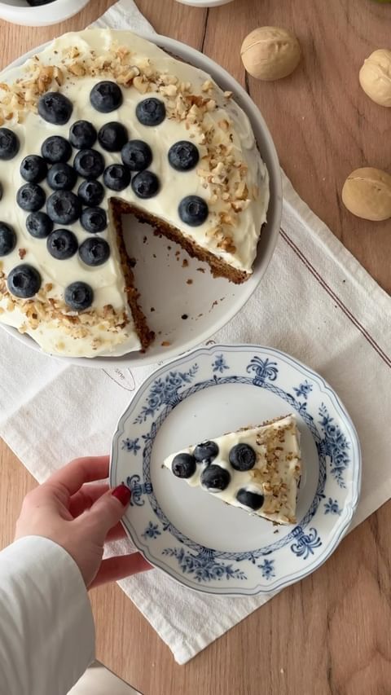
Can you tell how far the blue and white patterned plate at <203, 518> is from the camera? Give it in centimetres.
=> 85.7
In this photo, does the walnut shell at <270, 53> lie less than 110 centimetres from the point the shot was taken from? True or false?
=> True
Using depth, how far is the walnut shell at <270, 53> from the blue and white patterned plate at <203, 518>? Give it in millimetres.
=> 362
